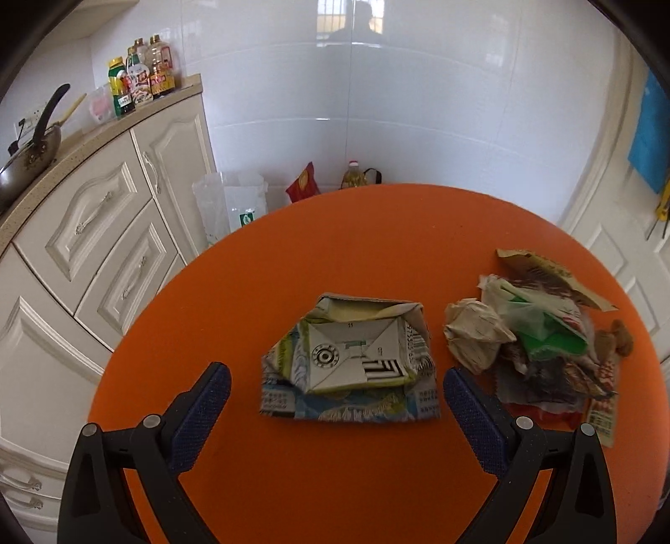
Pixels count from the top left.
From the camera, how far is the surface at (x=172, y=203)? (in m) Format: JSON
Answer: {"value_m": 0.756}
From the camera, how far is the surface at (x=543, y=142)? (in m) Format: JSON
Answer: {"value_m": 0.773}
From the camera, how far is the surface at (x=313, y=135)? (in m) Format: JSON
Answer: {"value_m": 0.882}
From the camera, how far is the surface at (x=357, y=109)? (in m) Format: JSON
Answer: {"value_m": 0.796}
